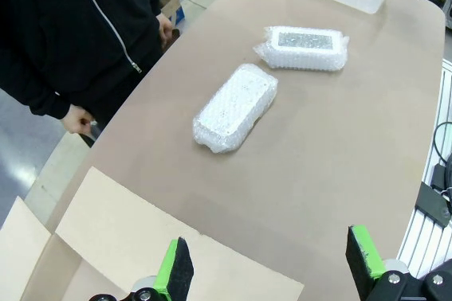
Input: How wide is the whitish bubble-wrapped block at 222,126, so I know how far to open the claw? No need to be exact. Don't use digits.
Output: three inches
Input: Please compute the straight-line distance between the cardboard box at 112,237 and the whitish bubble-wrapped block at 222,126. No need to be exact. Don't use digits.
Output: ten inches
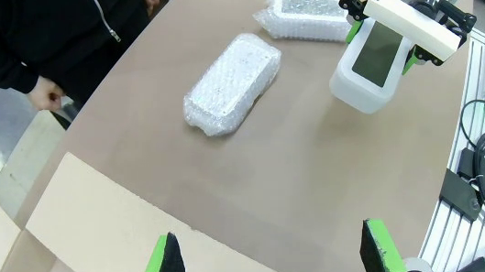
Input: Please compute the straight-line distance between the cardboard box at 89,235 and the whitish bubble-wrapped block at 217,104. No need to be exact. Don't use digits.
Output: ten inches
